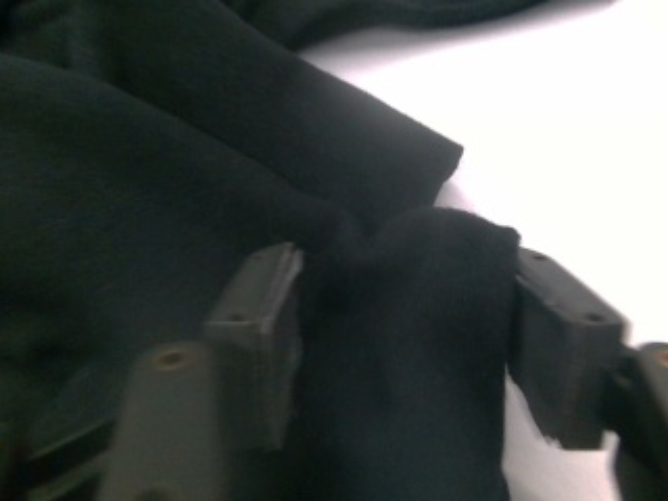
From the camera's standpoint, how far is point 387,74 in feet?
0.604

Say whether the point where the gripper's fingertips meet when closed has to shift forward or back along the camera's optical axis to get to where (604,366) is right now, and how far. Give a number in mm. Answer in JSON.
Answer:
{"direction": "back", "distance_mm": 42}

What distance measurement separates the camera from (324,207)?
0.145 metres

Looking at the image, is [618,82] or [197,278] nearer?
[197,278]

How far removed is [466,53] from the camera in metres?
0.185

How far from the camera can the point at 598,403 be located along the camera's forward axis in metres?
0.071

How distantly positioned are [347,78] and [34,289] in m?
0.134

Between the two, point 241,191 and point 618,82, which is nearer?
point 241,191

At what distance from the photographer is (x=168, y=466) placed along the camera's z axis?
0.053 metres

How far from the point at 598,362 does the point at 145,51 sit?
0.574 feet

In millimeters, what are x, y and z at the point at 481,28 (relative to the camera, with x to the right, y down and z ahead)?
(63, -96, 191)

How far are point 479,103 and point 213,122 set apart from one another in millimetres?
100

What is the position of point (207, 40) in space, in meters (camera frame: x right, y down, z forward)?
(-0.045, -0.075, 0.163)

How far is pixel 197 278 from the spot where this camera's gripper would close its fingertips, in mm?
62

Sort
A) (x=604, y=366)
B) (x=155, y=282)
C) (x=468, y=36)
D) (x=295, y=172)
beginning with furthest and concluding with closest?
(x=468, y=36) → (x=295, y=172) → (x=155, y=282) → (x=604, y=366)

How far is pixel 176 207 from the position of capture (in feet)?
0.480

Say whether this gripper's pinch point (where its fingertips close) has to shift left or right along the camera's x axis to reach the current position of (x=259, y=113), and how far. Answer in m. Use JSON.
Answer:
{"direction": "left", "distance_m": 0.040}

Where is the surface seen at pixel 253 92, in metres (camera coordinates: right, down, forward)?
(-0.028, -0.055, 0.160)

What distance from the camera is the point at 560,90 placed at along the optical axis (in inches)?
6.74

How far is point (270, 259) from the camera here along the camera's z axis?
0.323ft

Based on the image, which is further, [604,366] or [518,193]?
[518,193]

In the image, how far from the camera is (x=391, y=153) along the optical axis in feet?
0.498

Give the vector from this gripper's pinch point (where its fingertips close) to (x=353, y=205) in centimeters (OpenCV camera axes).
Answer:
(-0.7, -2.1, 4.0)

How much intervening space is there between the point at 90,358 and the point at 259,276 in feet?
0.254

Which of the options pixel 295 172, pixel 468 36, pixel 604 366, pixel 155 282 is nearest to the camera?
pixel 604 366

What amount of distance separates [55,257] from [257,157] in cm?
7.0

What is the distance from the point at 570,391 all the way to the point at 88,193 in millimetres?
142
